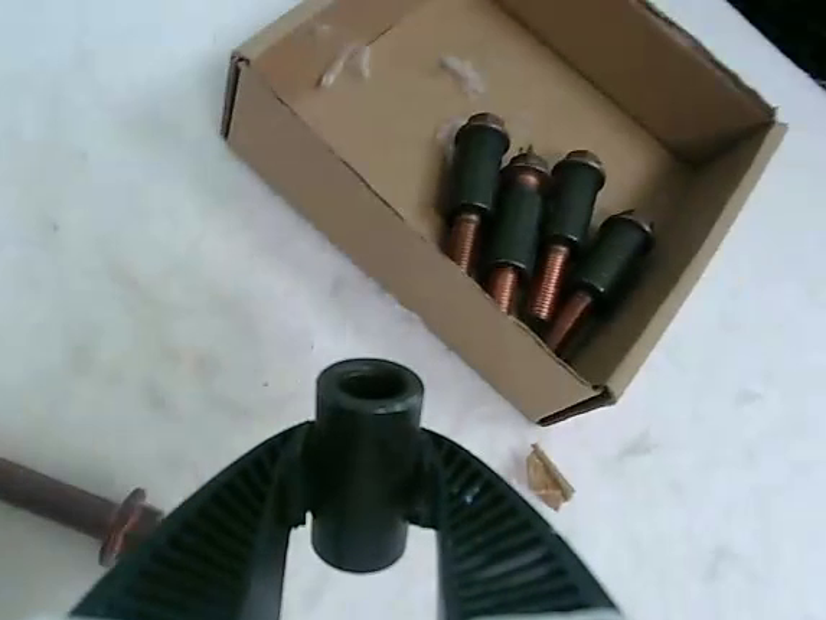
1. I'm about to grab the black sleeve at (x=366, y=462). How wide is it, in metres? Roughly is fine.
0.02 metres
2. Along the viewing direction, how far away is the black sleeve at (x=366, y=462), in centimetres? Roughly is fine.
12 centimetres
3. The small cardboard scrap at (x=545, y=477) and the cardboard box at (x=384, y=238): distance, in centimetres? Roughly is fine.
10 centimetres
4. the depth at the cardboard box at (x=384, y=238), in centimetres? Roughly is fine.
22 centimetres
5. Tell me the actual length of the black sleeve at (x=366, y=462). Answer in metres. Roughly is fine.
0.04 metres
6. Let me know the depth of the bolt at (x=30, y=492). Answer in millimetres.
175 millimetres
